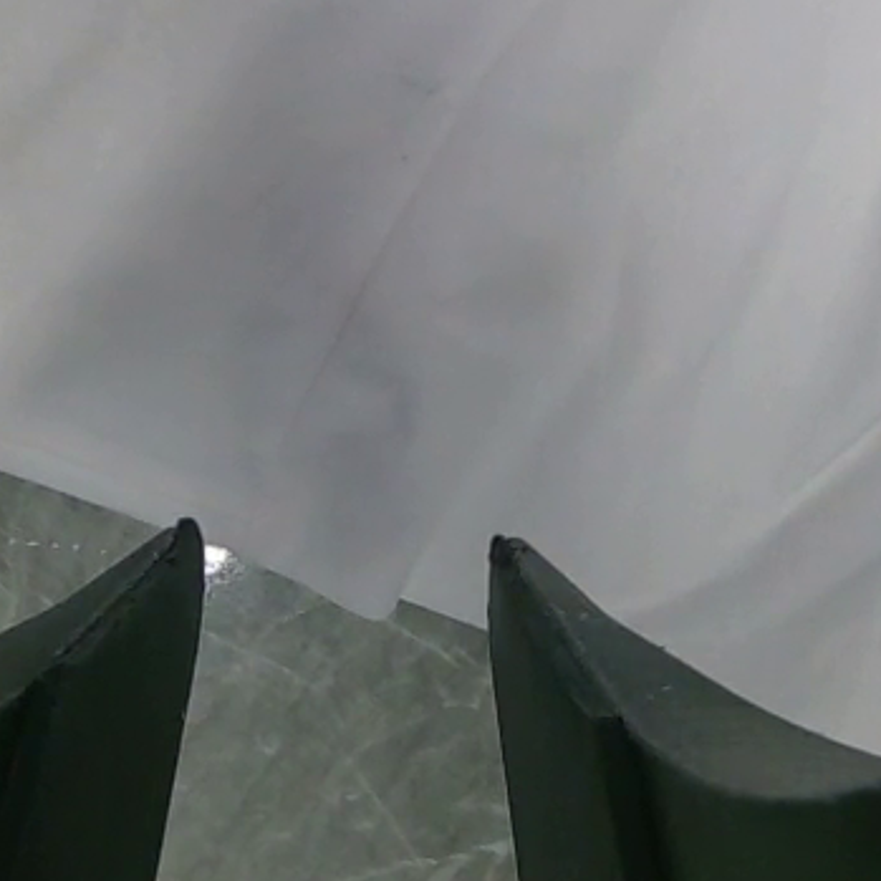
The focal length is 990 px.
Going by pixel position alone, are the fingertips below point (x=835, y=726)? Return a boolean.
False.
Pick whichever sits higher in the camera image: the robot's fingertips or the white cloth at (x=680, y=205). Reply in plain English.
The white cloth at (x=680, y=205) is higher in the camera image.
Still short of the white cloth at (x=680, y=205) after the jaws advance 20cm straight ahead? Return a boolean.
false
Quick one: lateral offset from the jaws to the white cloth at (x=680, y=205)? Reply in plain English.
The arm's lateral step to align the jaws with the white cloth at (x=680, y=205) is 0.068m right.
